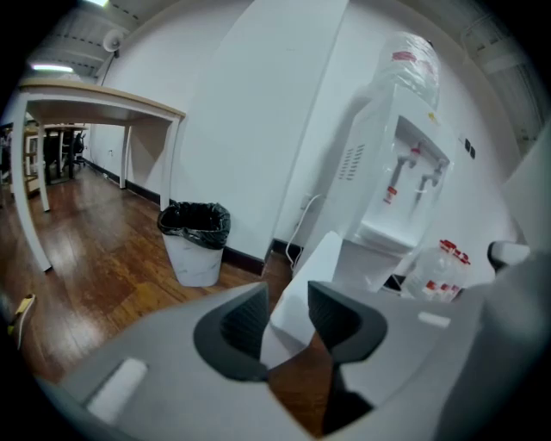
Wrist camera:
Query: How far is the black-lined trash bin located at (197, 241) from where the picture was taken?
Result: Roughly 31.0 centimetres.
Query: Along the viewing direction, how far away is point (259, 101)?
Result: Roughly 36.0 centimetres.
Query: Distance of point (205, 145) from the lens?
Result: Roughly 42.9 centimetres.
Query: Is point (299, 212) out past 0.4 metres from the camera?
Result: Yes.
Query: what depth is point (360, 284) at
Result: Roughly 33.5 centimetres.
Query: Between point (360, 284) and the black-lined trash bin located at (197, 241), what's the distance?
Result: Roughly 49.0 centimetres.
